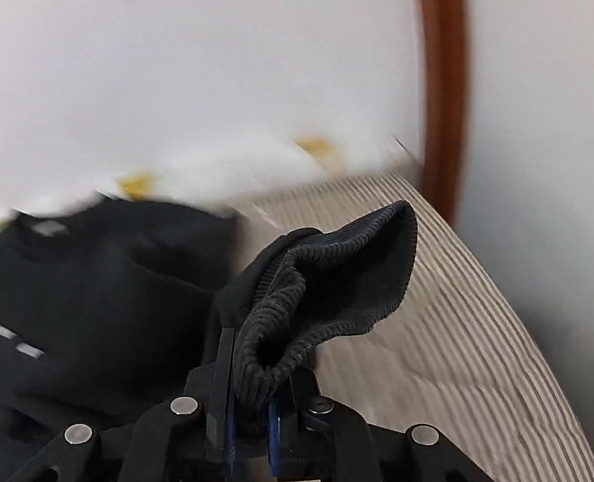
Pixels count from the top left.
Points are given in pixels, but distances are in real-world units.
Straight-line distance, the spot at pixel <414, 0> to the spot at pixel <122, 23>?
The Euclidean distance from the spot at pixel <414, 0> to the spot at pixel <122, 23> measures 37.0 centimeters.
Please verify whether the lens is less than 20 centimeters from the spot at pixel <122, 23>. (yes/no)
No.
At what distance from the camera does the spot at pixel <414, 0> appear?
The estimated depth of the spot at pixel <414, 0> from the camera is 35.9 centimeters.
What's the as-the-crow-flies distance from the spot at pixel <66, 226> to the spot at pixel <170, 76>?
As the crow flies, the spot at pixel <66, 226> to the spot at pixel <170, 76> is 23.0 centimeters.
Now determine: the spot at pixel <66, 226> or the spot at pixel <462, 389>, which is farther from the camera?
Depth comparison of the spot at pixel <66, 226> and the spot at pixel <462, 389>: the farther is the spot at pixel <66, 226>.
